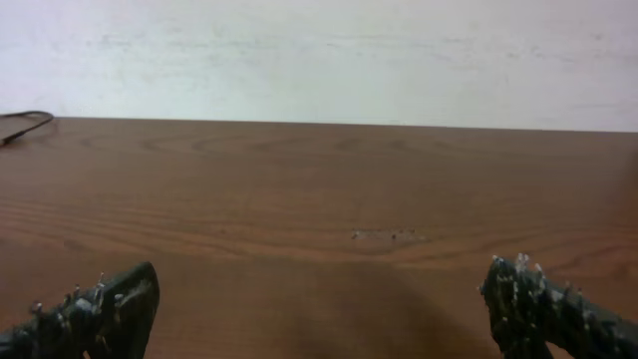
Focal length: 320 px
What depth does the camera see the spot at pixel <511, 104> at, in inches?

22.5 in

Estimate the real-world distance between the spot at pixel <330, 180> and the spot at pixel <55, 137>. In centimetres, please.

50.0 cm

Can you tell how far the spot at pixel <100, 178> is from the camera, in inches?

17.8 in

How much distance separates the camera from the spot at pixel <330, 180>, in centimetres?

44.5 cm

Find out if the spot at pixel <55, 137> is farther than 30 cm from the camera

yes

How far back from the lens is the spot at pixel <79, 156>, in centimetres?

50.7 cm

